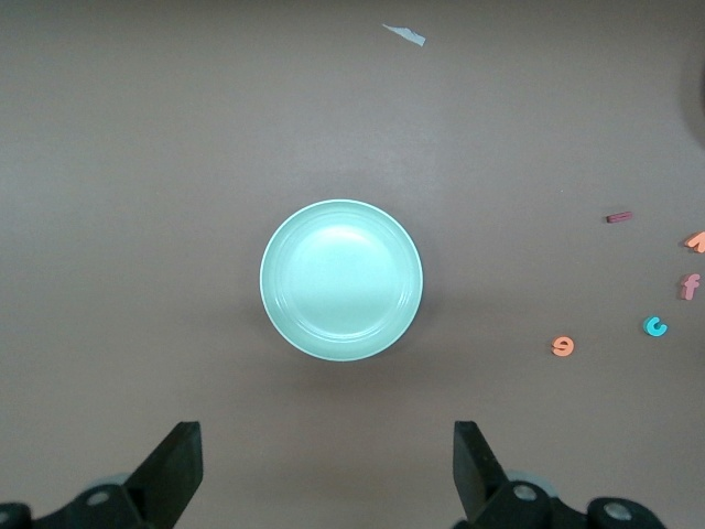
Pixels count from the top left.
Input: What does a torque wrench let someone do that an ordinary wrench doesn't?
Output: It lets them tighten a bolt or nut to a specific torque.
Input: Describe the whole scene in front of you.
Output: An empty pale green round plate sits near the middle of a plain grey-brown surface, with a few small colourful pieces, some shaped like letters or numbers, scattered to its right. A small pale scrap lies near the top, and two dark gripper fingers reach in from the bottom corners.
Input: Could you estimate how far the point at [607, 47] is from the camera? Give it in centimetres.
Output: It's roughly 50.2 cm from the lens.
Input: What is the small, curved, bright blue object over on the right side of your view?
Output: It looks like a small toy letter, probably a C.
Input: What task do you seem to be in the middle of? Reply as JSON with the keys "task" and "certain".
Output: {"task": "possibly picking up small pieces and putting them on the plate, though nothing is being held yet", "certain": false}
